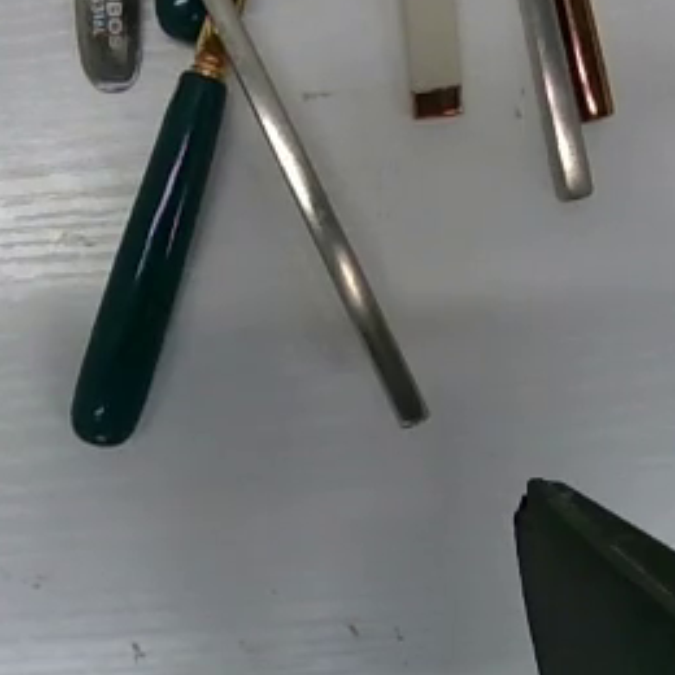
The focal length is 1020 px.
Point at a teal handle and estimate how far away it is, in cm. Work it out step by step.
Position in the image: (131, 328)
Edges: (95, 445), (205, 79)
Size in the image = √((205 - 95)² + (445 - 79)²) = 382 px
Real size ≈ 8.1 cm
Distance from the camera = focal length · real size / size in the image = 1020 · 8.1 / 382 = 21.6 cm
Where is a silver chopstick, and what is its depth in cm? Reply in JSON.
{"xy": [253, 73], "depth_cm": 21.5}
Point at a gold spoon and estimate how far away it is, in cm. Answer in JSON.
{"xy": [183, 177], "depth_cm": 21.3}
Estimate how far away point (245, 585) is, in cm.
24.0
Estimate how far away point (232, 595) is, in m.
0.240
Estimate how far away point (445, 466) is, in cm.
23.9
